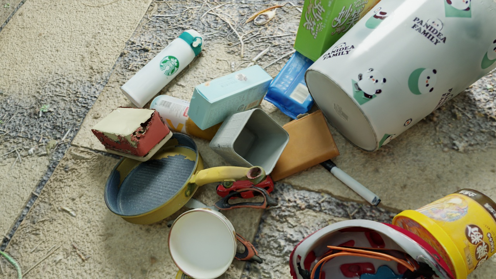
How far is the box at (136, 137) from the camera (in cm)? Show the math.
Opposite edges: (109, 152), (157, 112)
Real size across the line of sight: about 12.6 cm
Size in pixels = sqrt((157 - 109)^2 + (152 - 112)^2) = 62 px
Focal length: about 360 px
Distance = focal length * real size / size in pixels = 360 * 12.6 / 62 = 73.2 cm
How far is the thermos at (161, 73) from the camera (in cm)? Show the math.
Opposite edges: (129, 99), (199, 33)
Real size across the line of sight: about 22.7 cm
Size in pixels = sqrt((199 - 129)^2 + (99 - 33)^2) = 96 px
Distance = focal length * real size / size in pixels = 360 * 22.7 / 96 = 85.1 cm
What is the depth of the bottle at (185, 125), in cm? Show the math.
Opposite edges: (153, 98), (214, 136)
Real size across the line of sight: about 14.9 cm
Size in pixels = sqrt((214 - 153)^2 + (136 - 98)^2) = 72 px
Distance = focal length * real size / size in pixels = 360 * 14.9 / 72 = 74.5 cm
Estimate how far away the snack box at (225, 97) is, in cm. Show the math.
Opposite edges: (188, 115), (272, 77)
Real size across the line of sight: about 18.0 cm
Size in pixels = sqrt((272 - 188)^2 + (115 - 77)^2) = 92 px
Distance = focal length * real size / size in pixels = 360 * 18.0 / 92 = 70.4 cm
